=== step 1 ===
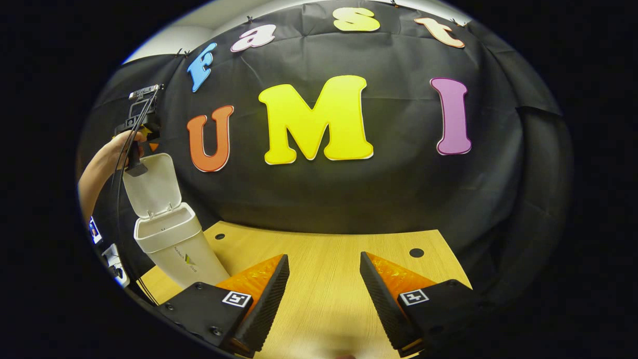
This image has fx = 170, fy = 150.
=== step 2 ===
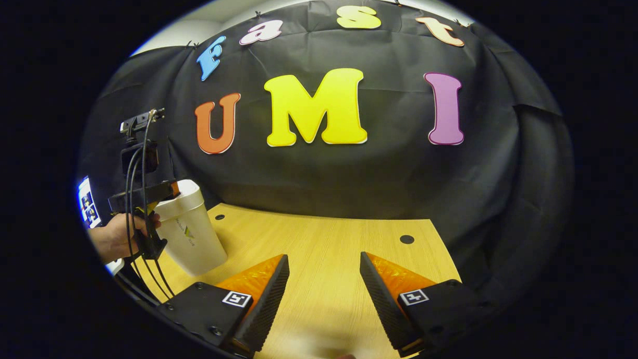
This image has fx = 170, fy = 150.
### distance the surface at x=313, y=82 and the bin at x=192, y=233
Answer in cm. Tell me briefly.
Close to 62.3 cm.

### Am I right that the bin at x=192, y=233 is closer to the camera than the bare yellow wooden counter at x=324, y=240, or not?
Yes.

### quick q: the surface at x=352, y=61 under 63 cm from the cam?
Yes.

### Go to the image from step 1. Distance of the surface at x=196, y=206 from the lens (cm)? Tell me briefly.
Looks like 68.2 cm.

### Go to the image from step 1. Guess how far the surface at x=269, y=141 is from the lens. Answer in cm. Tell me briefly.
Around 51.2 cm.

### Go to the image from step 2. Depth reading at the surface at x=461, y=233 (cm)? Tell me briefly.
I'd say 51.5 cm.

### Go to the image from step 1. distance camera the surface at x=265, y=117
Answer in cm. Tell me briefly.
That's 49.3 cm.

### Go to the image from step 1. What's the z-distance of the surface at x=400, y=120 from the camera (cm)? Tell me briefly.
Close to 40.4 cm.

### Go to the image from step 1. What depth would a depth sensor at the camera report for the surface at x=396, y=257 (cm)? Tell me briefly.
It's 44.4 cm away.

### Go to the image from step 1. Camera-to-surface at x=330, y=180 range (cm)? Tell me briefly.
It's roughly 51.3 cm from the lens.

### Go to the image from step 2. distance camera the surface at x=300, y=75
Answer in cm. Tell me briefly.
46.2 cm from the camera.

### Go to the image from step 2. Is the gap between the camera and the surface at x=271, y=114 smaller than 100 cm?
Yes.

